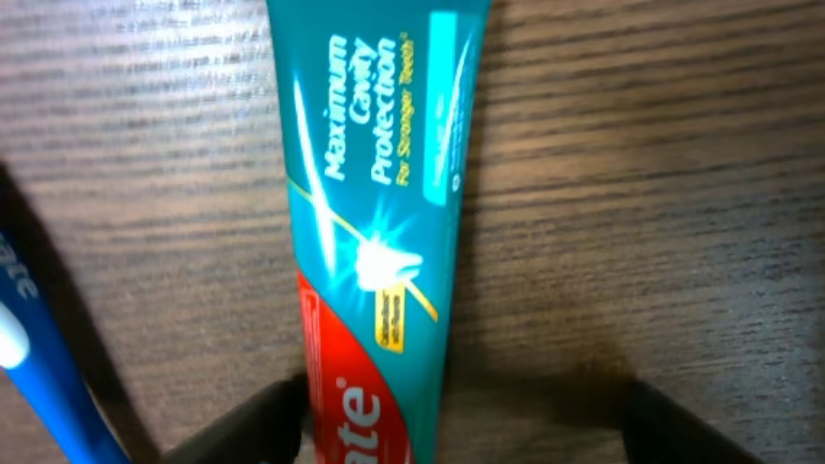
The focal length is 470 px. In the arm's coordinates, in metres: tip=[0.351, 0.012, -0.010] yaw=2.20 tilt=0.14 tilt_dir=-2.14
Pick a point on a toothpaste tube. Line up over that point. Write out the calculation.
Toothpaste tube: pixel (379, 34)
Going straight down, the gripper lands at: (460, 396)
Error right in the picture ≈ -0.011 m
Error up in the picture ≈ 0.068 m
Picture right, in the arm's axes = (cos(yaw), sin(yaw)) = (cos(2.20), sin(2.20)) = (-0.589, 0.808)
Picture up, in the arm's axes = (-sin(yaw), cos(yaw)) = (-0.808, -0.589)
Move = error right × picture right + error up × picture up = -0.011 × (-0.589, 0.808) + 0.068 × (-0.808, -0.589) = (-0.048, -0.049) m
Target = tip + move = (0.351, 0.012) + (-0.048, -0.049) = (0.303, -0.037) m
Distance to move = √((-0.048)² + (-0.049)²) = 0.069 m
Lined up to begin with (within 0.02 m)? 0.069 ≥ 0.02, so no
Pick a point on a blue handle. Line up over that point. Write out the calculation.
Blue handle: pixel (36, 361)
Going straight down, the gripper lands at: (460, 396)
Error right in the picture ≈ -0.080 m
Error up in the picture ≈ 0.011 m
Picture right, in the arm's axes = (cos(yaw), sin(yaw)) = (cos(2.20), sin(2.20)) = (-0.589, 0.808)
Picture up, in the arm's axes = (-sin(yaw), cos(yaw)) = (-0.808, -0.589)
Move = error right × picture right + error up × picture up = -0.080 × (-0.589, 0.808) + 0.011 × (-0.808, -0.589) = (0.038, -0.071) m
Target = tip + move = (0.351, 0.012) + (0.038, -0.071) = (0.389, -0.059) m
Distance to move = √(0.038² + (-0.071)²) = 0.081 m
Lined up to begin with (within 0.02 m)? 0.081 ≥ 0.02, so no
